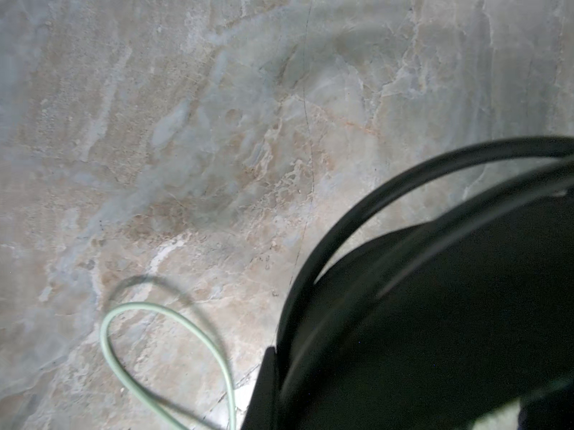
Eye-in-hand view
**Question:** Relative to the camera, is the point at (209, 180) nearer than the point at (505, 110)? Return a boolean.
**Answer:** true

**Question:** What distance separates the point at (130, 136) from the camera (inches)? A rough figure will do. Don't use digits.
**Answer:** six inches

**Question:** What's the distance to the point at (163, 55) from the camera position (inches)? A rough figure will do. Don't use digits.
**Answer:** seven inches

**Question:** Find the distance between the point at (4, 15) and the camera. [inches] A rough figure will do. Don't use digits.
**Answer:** six inches

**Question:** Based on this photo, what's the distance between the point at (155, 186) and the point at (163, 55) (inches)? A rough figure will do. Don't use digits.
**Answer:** three inches

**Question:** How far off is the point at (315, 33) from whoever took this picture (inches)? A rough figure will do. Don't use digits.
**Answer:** seven inches

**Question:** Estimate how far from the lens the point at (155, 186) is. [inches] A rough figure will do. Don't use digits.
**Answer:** six inches

